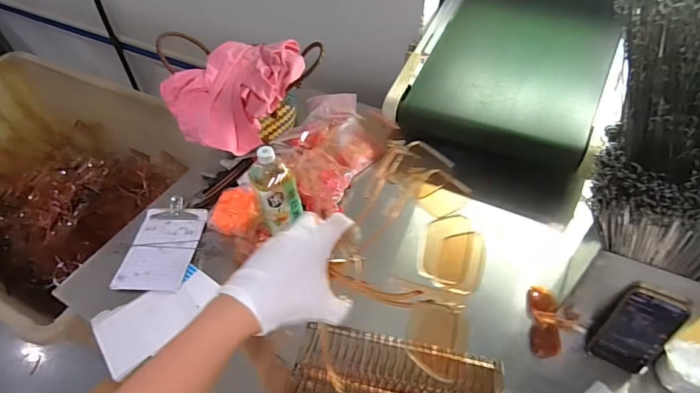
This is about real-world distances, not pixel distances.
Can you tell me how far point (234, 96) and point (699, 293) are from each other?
0.842m

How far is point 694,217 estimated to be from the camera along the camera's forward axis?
484 mm

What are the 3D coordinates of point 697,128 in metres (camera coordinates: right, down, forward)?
(0.385, -0.075, 0.471)

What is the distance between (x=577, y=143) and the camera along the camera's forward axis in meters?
0.870

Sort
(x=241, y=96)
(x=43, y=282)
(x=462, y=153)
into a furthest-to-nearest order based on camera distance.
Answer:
(x=43, y=282), (x=462, y=153), (x=241, y=96)

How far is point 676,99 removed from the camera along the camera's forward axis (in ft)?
1.480

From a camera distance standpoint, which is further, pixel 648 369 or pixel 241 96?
pixel 241 96

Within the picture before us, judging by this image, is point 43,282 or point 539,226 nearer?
point 539,226

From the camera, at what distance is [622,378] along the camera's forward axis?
2.251ft

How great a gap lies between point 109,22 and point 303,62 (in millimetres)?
1587

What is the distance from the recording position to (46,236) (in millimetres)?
1295

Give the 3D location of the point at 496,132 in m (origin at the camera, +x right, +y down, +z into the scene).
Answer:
(0.332, -0.145, 0.950)

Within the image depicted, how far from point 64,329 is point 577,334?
40.53 inches

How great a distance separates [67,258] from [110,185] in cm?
28.7

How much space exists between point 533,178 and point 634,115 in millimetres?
452

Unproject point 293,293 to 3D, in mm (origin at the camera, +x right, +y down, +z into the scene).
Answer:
(-53, 90, 372)

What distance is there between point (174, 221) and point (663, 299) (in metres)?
0.913

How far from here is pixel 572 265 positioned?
80.0 cm

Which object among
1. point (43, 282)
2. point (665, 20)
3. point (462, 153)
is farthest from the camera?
point (43, 282)

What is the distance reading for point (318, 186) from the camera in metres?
0.928

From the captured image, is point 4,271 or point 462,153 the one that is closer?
point 462,153

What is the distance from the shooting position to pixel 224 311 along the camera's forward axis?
35.2cm

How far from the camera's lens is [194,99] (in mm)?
875
